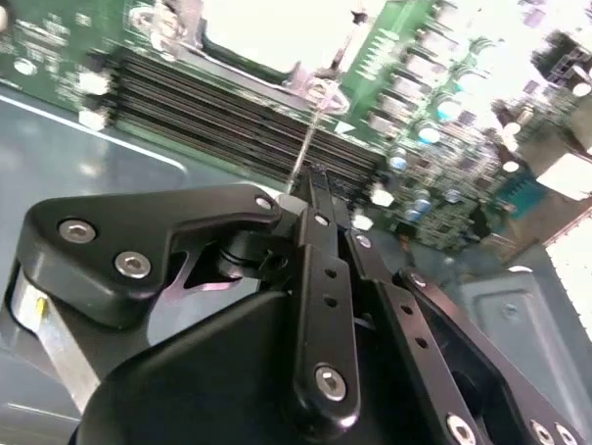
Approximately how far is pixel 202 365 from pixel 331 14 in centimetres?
14.1

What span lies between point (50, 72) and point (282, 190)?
13.1 centimetres

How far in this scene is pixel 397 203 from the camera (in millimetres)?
225

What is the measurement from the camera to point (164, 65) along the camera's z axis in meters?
0.177

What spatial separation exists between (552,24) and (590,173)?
63 mm

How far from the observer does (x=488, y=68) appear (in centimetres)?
16.3

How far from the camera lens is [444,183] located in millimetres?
213

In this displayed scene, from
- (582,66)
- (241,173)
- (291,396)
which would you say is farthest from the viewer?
(241,173)

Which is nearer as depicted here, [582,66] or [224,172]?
[582,66]

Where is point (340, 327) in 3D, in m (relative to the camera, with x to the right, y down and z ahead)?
(0.008, 0.020, 0.076)

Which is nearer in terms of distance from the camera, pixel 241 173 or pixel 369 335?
pixel 369 335

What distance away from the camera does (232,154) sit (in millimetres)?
209

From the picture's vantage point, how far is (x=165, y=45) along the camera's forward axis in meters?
0.168

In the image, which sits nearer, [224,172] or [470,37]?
[470,37]

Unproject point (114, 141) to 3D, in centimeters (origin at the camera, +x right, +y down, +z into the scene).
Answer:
(-9.5, -4.3, 20.1)

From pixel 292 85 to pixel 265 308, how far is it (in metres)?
0.122

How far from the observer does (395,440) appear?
0.067m

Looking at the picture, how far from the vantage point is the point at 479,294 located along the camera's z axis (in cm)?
18.9

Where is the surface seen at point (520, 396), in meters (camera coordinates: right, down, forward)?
(0.049, 0.038, 0.085)

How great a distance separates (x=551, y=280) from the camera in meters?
0.179

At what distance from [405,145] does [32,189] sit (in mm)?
176

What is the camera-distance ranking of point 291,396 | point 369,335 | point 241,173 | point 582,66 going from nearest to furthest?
1. point 291,396
2. point 369,335
3. point 582,66
4. point 241,173

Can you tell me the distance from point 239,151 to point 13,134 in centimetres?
10.8
